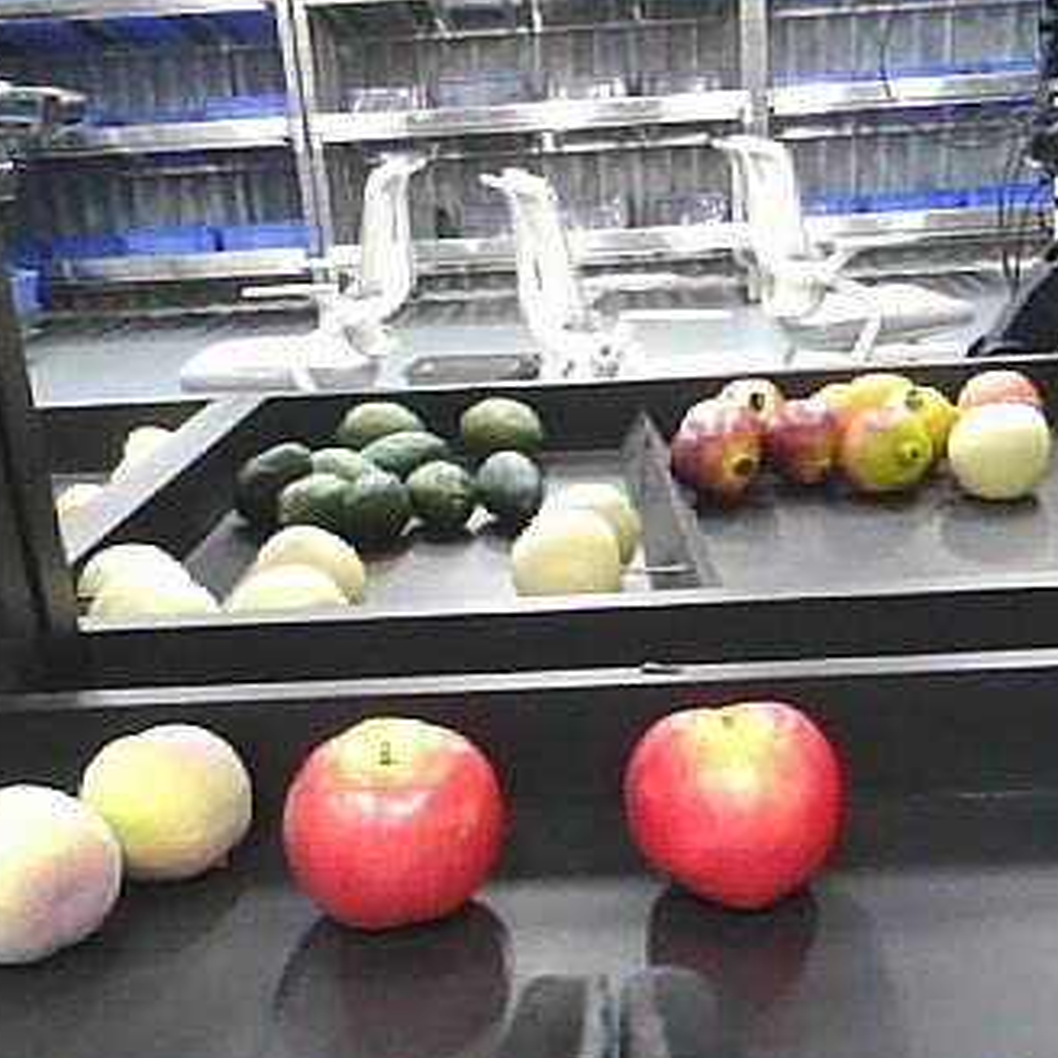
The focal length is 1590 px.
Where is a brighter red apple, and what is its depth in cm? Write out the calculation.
Location: (395, 814)
Opposite edges: (285, 822), (504, 822)
Size in pixels = 504 - 285 = 219 px
Actual size ~ 9.7 cm
Distance = focal length * actual size / size in pixels = 1590 * 9.7 / 219 = 70.4 cm
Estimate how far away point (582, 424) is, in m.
1.57
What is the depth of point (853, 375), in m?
1.53
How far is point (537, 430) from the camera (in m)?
1.51
